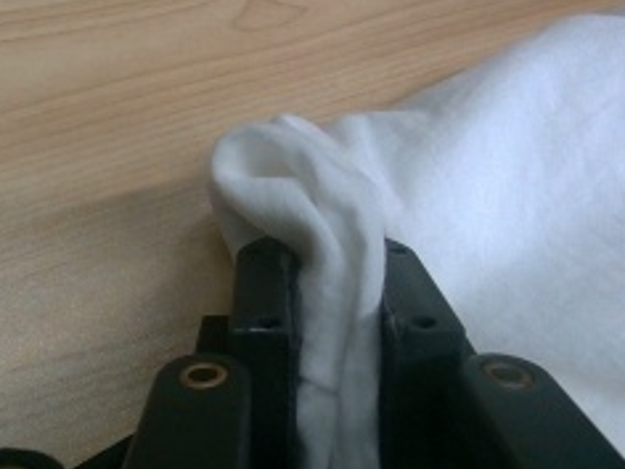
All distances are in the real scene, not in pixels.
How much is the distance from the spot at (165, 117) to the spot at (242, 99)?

0.018 m

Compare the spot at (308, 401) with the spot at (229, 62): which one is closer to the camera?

the spot at (308, 401)

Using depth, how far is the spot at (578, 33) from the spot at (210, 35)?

0.102 m

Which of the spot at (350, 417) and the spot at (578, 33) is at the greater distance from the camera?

the spot at (578, 33)

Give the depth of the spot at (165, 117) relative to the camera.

0.123 m

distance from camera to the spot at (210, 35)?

0.137 m

